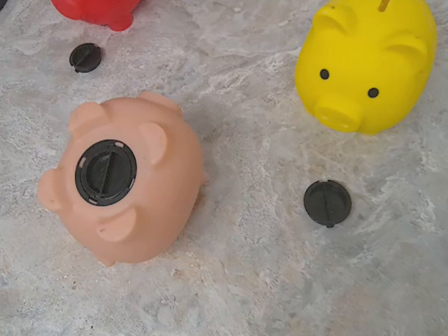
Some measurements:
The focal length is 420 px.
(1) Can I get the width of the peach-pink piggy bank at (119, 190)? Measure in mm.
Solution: Roughly 97 millimeters.
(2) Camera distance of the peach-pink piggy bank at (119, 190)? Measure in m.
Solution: About 0.282 meters.
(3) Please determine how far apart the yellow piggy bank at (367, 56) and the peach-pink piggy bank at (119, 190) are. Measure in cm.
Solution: 19.5 centimeters or so.
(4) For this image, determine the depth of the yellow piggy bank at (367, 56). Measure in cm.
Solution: The depth is 30.1 centimeters.
